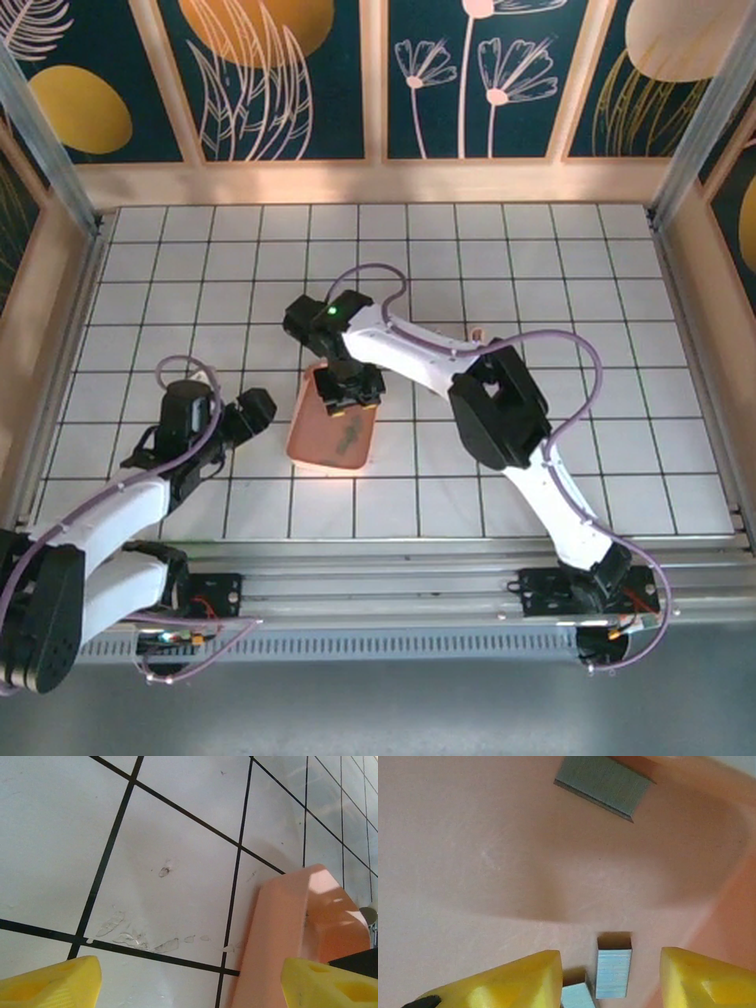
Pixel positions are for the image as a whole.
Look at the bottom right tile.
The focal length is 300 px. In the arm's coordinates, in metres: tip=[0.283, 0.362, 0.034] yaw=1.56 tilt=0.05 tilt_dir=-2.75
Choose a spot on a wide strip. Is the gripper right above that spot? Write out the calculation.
Wide strip: pixel (604, 784)
Spot straight below the gripper: (610, 924)
Gap right in the image ≈ -0.001 m
Gap up in the image ≈ 0.052 m
Image right, in the arm's axes = (cos(yaw), sin(yaw)) = (cos(1.56), sin(1.56)) = (0.011, 1.000)
Image up, in the arm's axes = (-sin(yaw), cos(yaw)) = (-1.000, 0.011)
Move = gap right * image right + gap up * image up = -0.001 * (0.011, 1.000) + 0.052 * (-1.000, 0.011) = (-0.052, 0.000) m
Target = tip + move = (0.283, 0.362) + (-0.052, 0.000) = (0.231, 0.362) m
Distance to move = sqrt((-0.052)^2 + 0.000^2) = 0.052 m
Lined up (within 0.02 m)? 0.052 >= 0.02, so no
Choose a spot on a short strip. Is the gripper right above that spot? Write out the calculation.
Short strip: pixel (613, 973)
Spot straight below the gripper: (610, 924)
Gap right in the image ≈ 0.001 m
Gap up in the image ≈ -0.023 m
Image right, in the arm's axes = (cos(yaw), sin(yaw)) = (cos(1.56), sin(1.56)) = (0.011, 1.000)
Image up, in the arm's axes = (-sin(yaw), cos(yaw)) = (-1.000, 0.011)
Move = gap right * image right + gap up * image up = 0.001 * (0.011, 1.000) + (-0.023) * (-1.000, 0.011) = (0.023, 0.001) m
Target = tip + move = (0.283, 0.362) + (0.023, 0.001) = (0.306, 0.363) m
Distance to move = sqrt(0.023^2 + 0.001^2) = 0.023 m
Lined up (within 0.02 m)? 0.023 >= 0.02, so no
